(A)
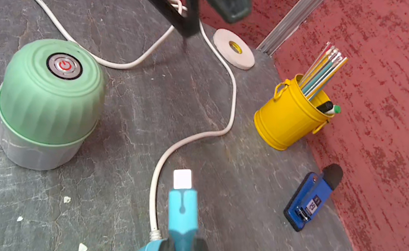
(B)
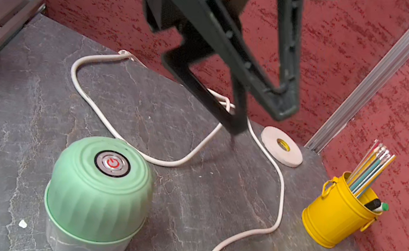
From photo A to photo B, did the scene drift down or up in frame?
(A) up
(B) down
B
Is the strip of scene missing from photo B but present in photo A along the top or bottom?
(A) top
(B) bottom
B
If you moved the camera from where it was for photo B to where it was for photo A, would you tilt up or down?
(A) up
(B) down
B
